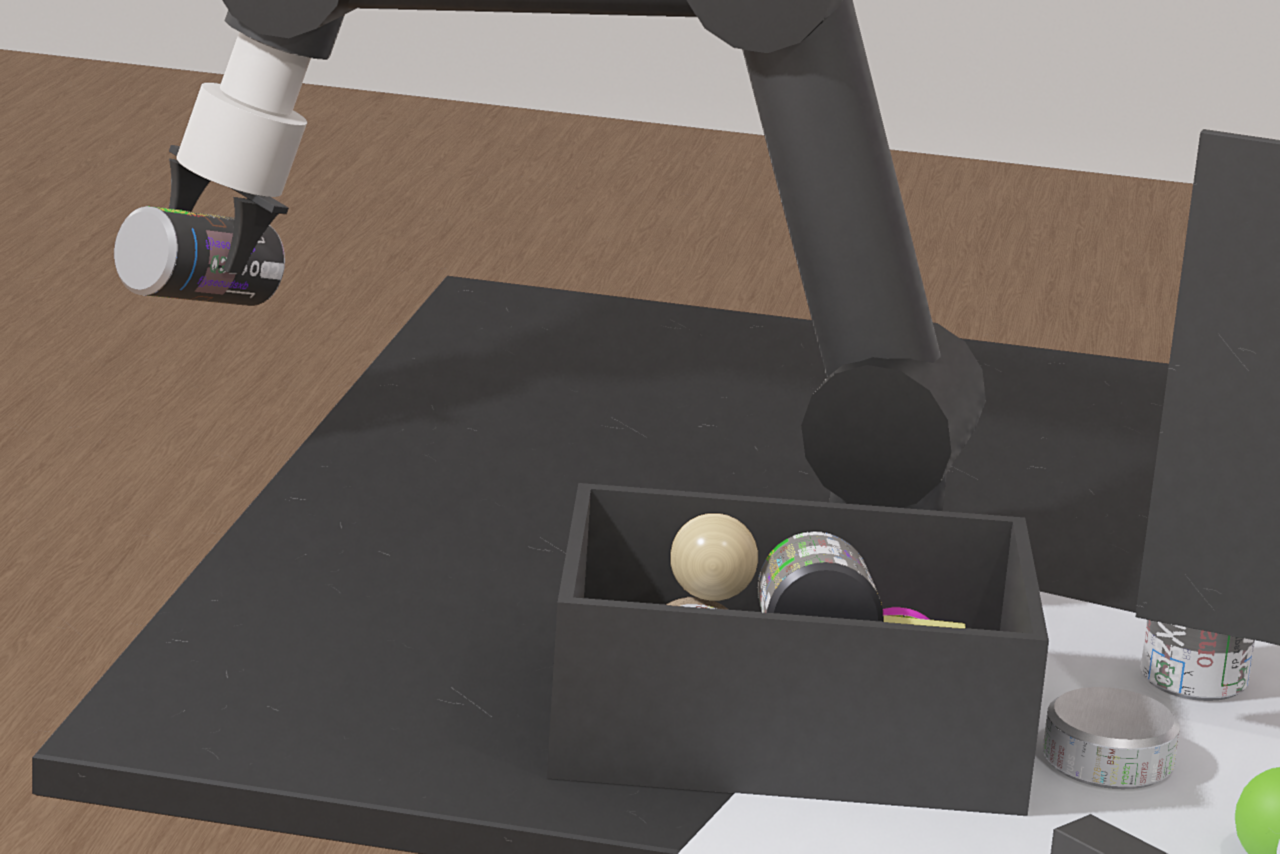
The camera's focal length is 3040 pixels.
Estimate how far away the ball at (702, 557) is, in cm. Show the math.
Real size ≈ 5.6 cm
Opposite edges: (671, 557), (757, 557)
Size in the image = 757 - 671 = 86 px
Distance = focal length * real size / size in the image = 3040 * 5.6 / 86 = 198.0 cm
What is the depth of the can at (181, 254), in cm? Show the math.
Real size ≈ 13.1 cm
Opposite edges: (115, 248), (284, 264)
Size in the image = sqrt((284 - 115)^2 + (264 - 248)^2) = 170 px
Distance = focal length * real size / size in the image = 3040 * 13.1 / 170 = 234.3 cm
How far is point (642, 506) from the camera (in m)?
2.037
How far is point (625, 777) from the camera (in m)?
1.895
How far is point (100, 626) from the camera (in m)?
3.959
